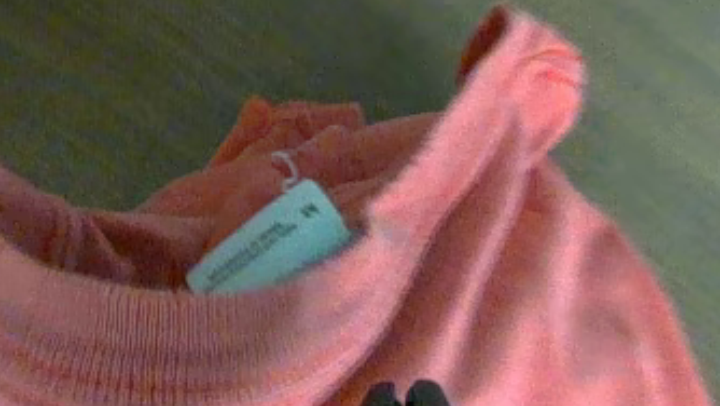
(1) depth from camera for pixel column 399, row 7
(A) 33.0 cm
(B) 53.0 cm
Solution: A
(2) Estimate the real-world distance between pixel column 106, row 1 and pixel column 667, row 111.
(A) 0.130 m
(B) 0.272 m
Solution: B
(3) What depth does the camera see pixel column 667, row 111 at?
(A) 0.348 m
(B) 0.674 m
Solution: A
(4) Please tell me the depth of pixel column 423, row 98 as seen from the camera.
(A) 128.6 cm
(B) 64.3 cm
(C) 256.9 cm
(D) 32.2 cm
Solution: D
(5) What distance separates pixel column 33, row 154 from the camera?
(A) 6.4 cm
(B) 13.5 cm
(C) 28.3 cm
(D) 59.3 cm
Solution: C
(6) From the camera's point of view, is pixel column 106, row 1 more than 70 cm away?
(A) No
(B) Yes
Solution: A
